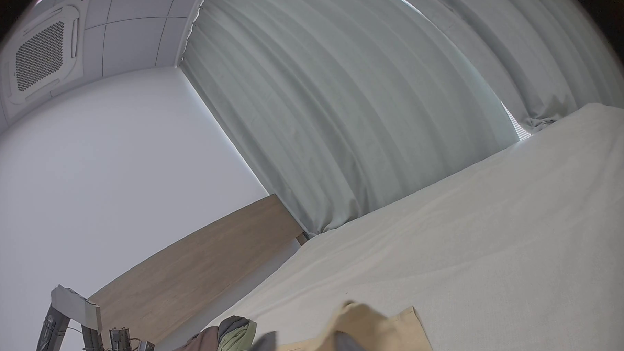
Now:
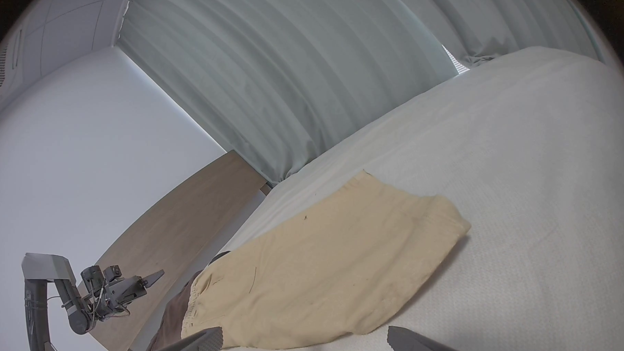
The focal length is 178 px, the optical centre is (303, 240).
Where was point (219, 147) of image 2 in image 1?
[262, 187]
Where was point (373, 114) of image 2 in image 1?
[424, 180]
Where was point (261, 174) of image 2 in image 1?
[299, 223]
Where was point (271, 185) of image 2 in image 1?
[307, 236]
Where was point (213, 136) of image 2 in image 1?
[257, 176]
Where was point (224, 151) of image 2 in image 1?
[267, 193]
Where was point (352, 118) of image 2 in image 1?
[401, 181]
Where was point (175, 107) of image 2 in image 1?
[225, 141]
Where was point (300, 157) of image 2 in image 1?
[341, 214]
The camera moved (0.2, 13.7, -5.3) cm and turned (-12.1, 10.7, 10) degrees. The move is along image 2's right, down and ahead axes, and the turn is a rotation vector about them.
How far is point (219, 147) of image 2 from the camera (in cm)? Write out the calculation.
In image 1: (262, 187)
Lens distortion: too large to triangulate
Depth ≈ 126.7 cm
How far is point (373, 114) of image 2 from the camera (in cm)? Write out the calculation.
In image 1: (424, 180)
Lens distortion: too large to triangulate
Depth ≈ 82.4 cm
